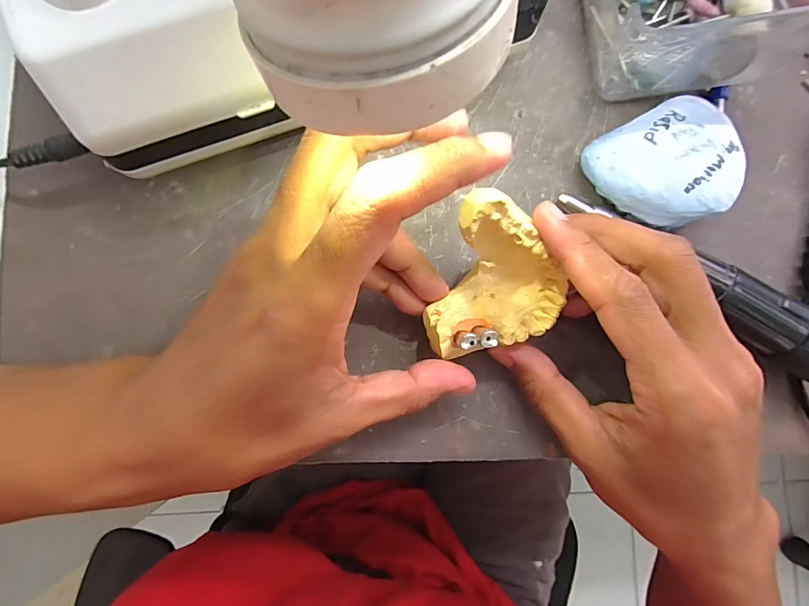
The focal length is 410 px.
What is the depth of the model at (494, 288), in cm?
16.8
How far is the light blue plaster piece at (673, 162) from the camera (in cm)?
19.9
